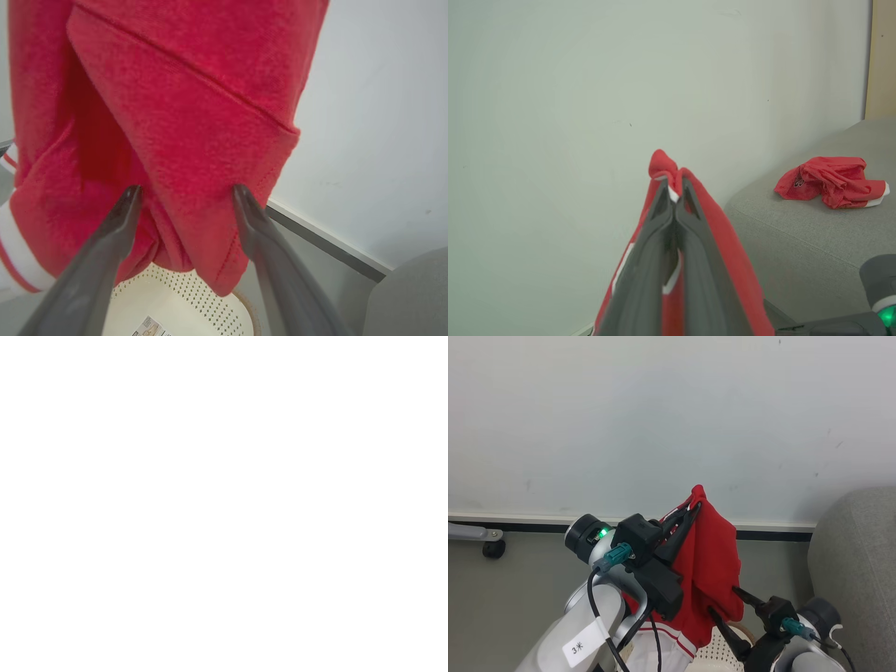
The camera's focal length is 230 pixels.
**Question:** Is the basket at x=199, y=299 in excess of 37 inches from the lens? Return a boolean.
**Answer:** false

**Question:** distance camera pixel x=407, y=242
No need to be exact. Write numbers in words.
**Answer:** twenty-one inches

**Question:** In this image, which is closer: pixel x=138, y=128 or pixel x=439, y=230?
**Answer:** pixel x=138, y=128

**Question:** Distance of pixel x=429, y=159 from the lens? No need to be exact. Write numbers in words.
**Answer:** nineteen inches

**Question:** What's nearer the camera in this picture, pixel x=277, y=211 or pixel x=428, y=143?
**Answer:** pixel x=428, y=143

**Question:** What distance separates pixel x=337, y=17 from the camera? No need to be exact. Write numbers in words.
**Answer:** nineteen inches

